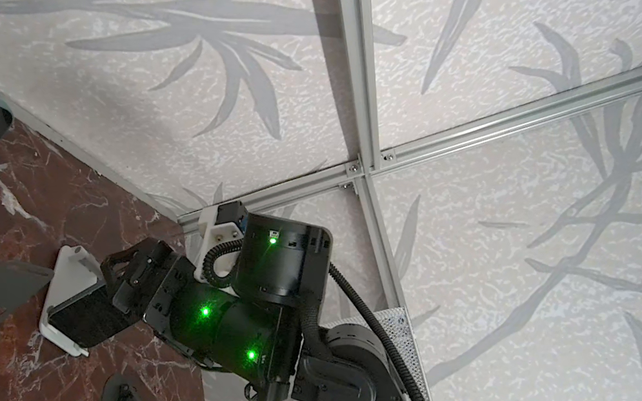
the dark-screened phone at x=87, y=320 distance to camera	16 inches
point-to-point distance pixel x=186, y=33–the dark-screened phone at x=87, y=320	12 inches
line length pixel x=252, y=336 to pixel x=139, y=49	13 inches
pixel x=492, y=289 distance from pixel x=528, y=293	2 inches
